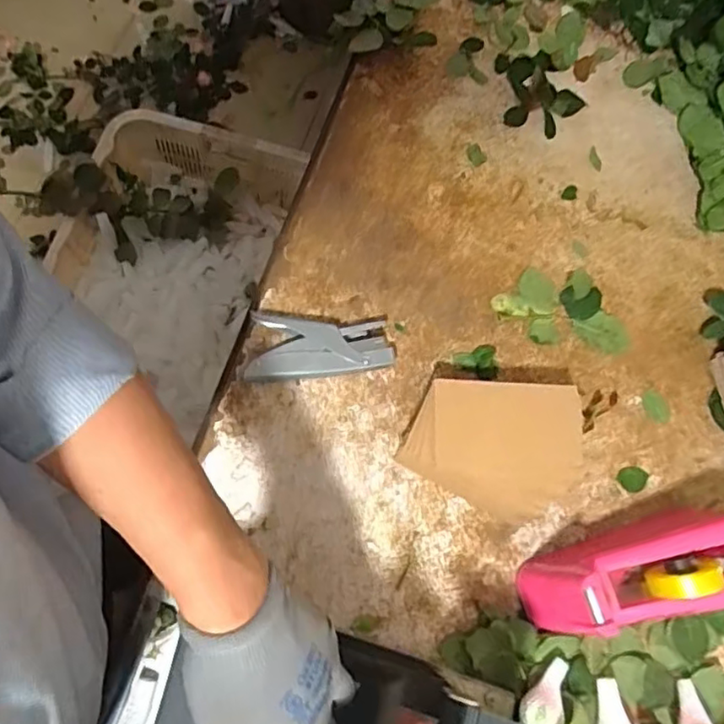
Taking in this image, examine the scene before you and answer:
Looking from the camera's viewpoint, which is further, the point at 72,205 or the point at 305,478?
the point at 72,205

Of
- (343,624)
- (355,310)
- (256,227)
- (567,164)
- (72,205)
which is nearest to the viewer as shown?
(343,624)

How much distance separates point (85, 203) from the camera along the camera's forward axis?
1105 mm

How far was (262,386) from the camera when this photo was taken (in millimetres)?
625

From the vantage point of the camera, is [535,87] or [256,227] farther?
[256,227]

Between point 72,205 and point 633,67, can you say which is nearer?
point 633,67

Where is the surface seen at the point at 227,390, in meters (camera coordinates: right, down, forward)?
(-0.138, 0.029, 0.621)

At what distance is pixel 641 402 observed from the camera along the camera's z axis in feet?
2.229

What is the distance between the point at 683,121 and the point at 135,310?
0.948m

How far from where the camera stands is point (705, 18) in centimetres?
78.9

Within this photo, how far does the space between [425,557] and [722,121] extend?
0.629 m

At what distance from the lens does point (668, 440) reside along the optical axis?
2.200 feet

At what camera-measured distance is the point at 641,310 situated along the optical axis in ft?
2.324

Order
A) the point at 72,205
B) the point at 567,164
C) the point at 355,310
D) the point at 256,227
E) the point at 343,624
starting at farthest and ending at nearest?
the point at 256,227, the point at 72,205, the point at 567,164, the point at 355,310, the point at 343,624

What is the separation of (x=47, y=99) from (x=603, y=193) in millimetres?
1359

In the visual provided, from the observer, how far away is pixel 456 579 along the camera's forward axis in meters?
0.605

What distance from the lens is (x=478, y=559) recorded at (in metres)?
0.612

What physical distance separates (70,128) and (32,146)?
11.0cm

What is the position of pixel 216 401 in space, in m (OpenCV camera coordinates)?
(-0.151, 0.040, 0.626)

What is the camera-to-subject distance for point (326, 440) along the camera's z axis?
24.73 inches

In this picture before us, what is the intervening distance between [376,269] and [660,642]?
455 mm

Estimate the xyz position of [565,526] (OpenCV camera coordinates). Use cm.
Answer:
(20.0, 16.2, 63.0)

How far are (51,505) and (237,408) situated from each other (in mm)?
195
